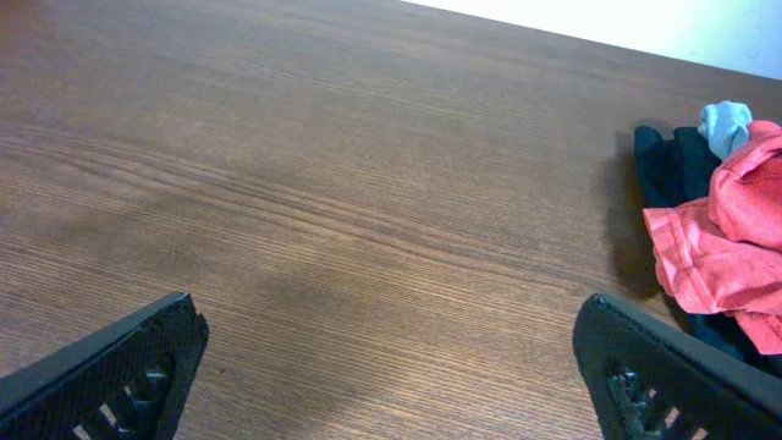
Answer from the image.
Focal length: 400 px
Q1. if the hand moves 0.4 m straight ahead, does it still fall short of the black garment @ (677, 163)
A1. no

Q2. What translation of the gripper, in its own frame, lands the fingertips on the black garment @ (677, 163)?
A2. right: 0.242 m, down: 0.024 m, forward: 0.250 m

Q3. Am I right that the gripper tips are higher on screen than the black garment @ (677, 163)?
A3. no

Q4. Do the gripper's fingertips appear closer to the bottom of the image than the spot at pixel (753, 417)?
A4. no

